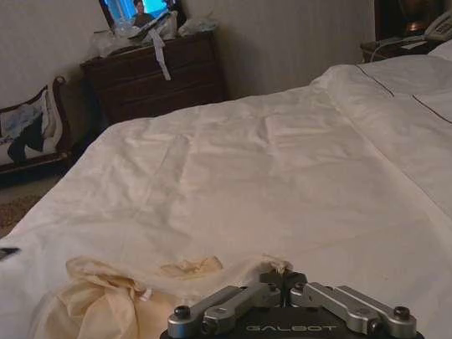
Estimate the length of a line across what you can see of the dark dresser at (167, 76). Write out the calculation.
Real size ≈ 114.6 cm
Endpoints: (96, 94), (220, 64)
Apparent size = √((220 − 96)² + (94 − 64)²) = 128 px
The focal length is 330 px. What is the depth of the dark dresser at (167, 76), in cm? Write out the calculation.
Distance = focal length × real size / apparent size = 330 × 114.6 / 128 = 295.5 cm
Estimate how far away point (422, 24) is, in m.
2.078
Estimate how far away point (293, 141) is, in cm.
101.5
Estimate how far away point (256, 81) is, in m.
3.484
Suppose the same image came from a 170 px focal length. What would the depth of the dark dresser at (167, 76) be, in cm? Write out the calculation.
Distance = focal length × real size / apparent size = 170 × 114.6 / 128 = 152.2 cm
